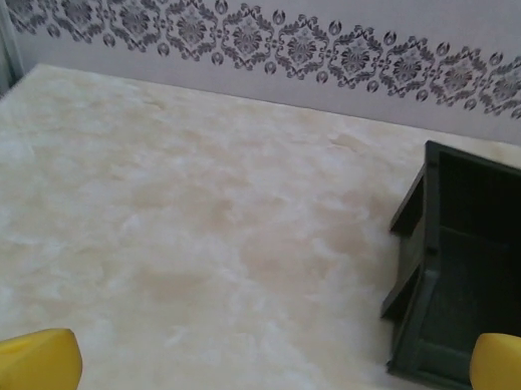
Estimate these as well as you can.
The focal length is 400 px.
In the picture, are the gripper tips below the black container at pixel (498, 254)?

yes

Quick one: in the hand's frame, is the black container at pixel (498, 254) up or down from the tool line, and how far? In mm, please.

down by 118 mm

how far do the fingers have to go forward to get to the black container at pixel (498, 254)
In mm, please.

~228 mm

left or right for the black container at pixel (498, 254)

right

